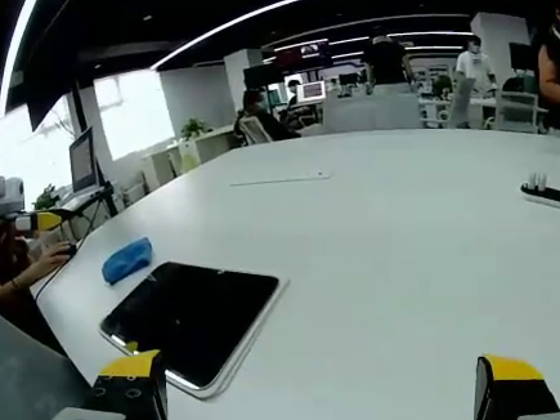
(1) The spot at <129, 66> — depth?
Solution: Its depth is about 396.1 cm.
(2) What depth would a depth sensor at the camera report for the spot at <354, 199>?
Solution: Close to 43.7 cm.
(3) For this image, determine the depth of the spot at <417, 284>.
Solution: Estimated at 23.3 cm.
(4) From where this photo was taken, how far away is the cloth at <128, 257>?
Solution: 41.0 cm, roughly.
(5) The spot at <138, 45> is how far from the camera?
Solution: The camera is 333.6 cm from the spot at <138, 45>.
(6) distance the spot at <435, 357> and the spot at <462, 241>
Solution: Just about 17.0 cm.
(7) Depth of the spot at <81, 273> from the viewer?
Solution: 42.3 cm, roughly.
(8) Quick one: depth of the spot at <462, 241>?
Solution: Roughly 27.0 cm.
